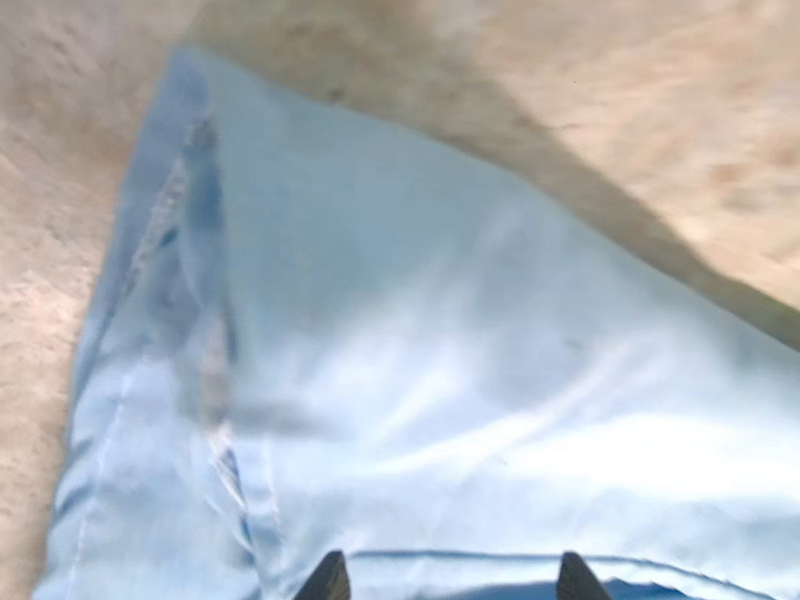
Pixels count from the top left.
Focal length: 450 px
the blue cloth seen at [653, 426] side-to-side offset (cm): right: 6.2
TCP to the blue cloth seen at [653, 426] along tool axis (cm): 4.3
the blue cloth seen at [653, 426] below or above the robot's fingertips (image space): above
